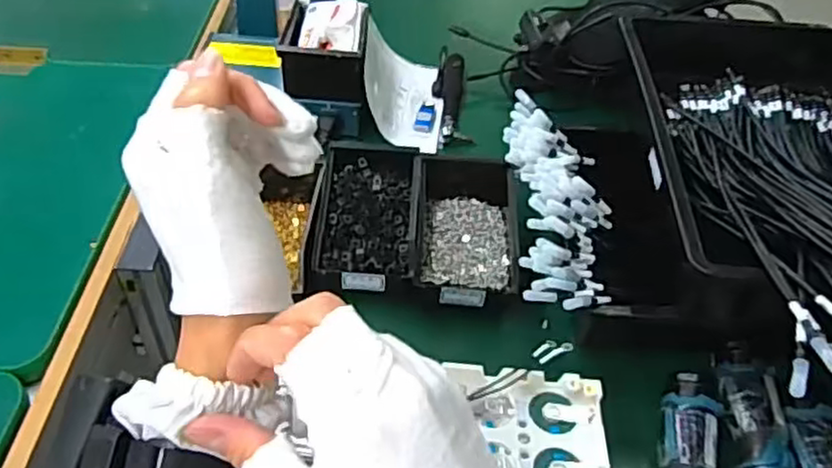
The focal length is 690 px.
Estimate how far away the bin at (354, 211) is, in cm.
74.0
